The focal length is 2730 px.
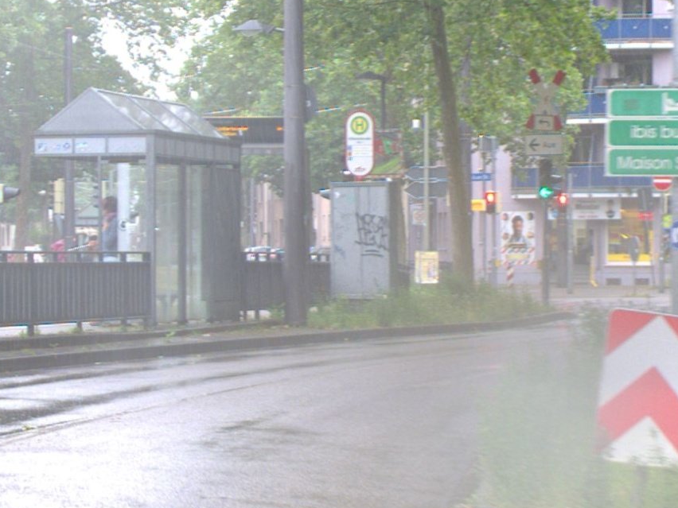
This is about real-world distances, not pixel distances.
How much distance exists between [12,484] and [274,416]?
3.81m

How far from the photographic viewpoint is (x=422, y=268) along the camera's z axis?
13.6 metres

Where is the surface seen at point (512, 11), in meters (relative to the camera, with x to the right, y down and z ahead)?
(1.20, -1.68, 19.04)

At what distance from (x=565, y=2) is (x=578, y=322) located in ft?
19.0

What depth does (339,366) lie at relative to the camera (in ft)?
45.1

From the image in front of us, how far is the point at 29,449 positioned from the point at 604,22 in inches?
198

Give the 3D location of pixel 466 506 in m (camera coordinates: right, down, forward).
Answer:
(0.64, 1.26, 13.63)

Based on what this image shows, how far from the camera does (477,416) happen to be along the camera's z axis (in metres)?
13.6

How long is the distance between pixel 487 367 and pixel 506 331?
0.21 meters

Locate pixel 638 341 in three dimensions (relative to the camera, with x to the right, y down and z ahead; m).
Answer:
(1.49, 0.43, 13.59)

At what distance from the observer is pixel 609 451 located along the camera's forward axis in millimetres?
13508

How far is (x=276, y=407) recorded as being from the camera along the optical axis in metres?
13.6

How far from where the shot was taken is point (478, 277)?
13631 millimetres

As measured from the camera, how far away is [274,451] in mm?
13600

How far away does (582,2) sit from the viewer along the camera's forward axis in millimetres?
18972

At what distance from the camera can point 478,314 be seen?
537 inches
